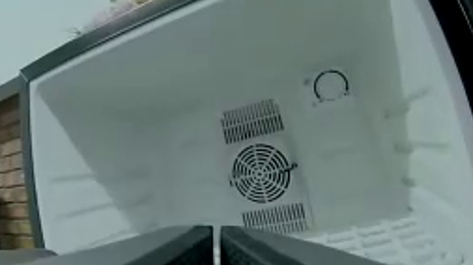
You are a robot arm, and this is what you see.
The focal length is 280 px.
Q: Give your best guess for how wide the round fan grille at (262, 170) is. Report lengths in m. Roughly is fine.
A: About 0.08 m
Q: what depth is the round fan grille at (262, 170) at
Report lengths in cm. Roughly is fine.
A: About 40 cm
